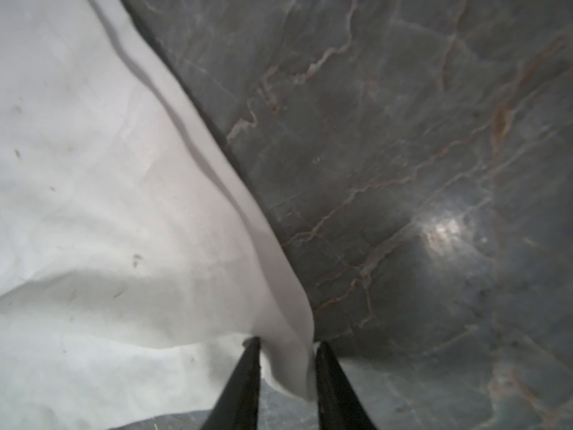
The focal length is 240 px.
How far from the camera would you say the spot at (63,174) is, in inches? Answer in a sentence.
The camera is separated from the spot at (63,174) by 4.1 in.

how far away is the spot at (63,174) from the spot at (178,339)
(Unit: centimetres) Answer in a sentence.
The Euclidean distance from the spot at (178,339) to the spot at (63,174) measures 8.2 cm.

